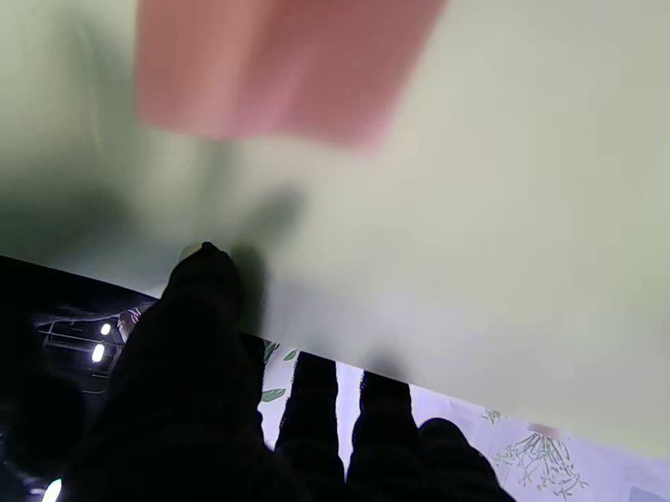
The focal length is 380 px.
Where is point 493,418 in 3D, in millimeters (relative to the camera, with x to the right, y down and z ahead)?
(218, 233, 542)

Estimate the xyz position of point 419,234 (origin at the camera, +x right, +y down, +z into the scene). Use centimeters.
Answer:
(2.8, -0.5, 13.1)

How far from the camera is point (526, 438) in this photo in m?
0.506

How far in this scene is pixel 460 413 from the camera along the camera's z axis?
57.4 cm

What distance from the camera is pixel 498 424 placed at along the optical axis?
1.753ft

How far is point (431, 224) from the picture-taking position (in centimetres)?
13.1

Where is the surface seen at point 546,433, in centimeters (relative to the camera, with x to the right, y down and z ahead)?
(26.4, 22.9, 49.4)

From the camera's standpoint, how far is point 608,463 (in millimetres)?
444

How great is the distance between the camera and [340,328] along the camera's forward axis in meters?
0.132

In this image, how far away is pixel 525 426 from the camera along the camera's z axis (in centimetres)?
51.2

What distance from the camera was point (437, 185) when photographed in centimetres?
12.7

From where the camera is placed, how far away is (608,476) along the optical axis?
43.8cm
